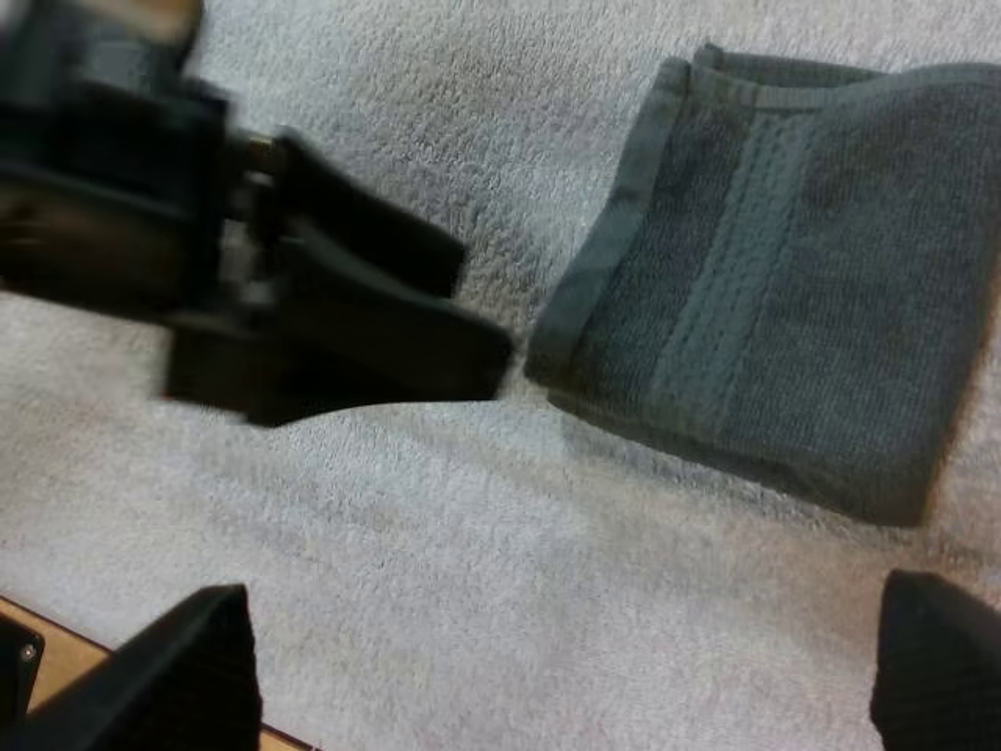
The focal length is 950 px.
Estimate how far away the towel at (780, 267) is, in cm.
34.7
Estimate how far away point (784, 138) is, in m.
0.352
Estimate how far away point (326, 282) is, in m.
0.248
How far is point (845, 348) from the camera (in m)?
0.328
